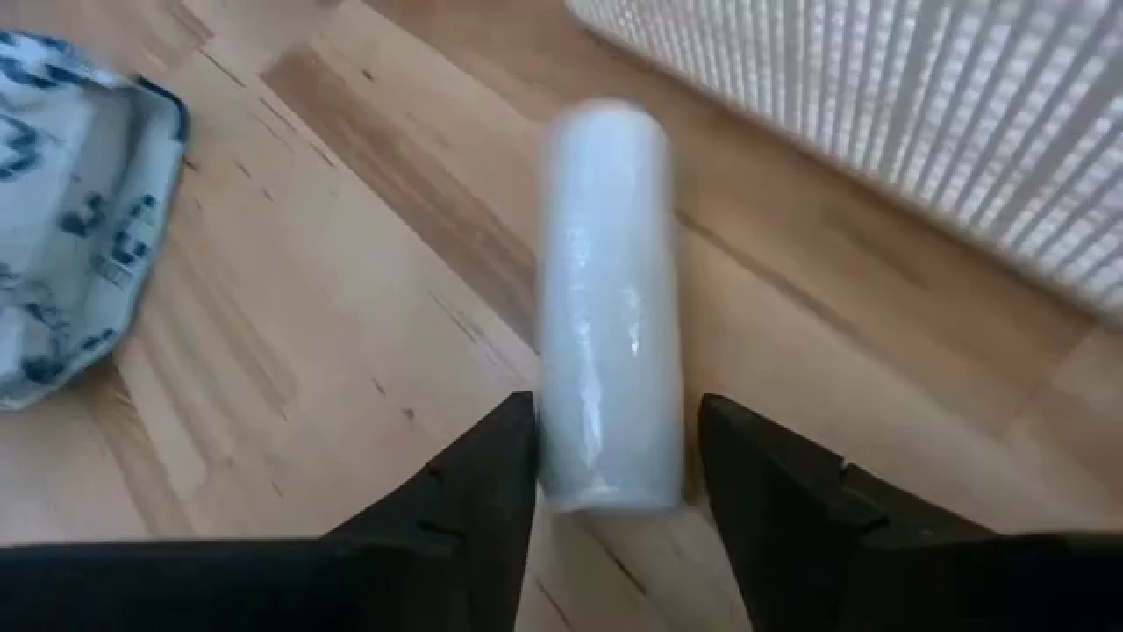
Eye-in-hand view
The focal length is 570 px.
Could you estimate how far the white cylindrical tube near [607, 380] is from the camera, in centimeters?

Roughly 10.1cm from the viewpoint.

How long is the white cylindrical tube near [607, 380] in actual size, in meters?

Approximately 0.080m.

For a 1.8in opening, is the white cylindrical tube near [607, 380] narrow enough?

yes

